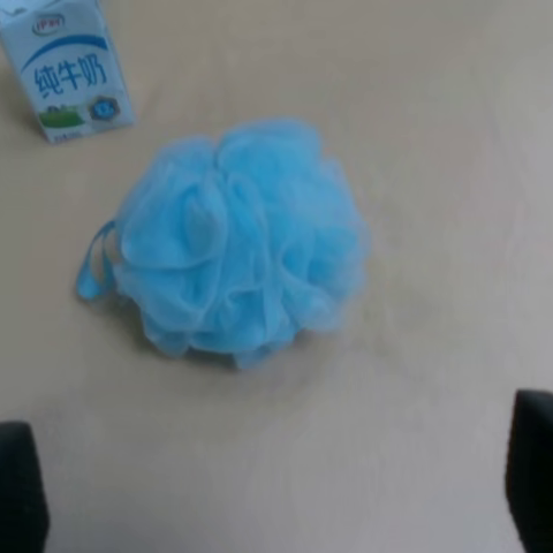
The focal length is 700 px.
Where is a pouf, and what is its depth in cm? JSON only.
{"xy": [242, 241], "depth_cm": 34.1}
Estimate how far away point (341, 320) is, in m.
0.426
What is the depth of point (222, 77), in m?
0.536
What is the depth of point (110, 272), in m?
0.431
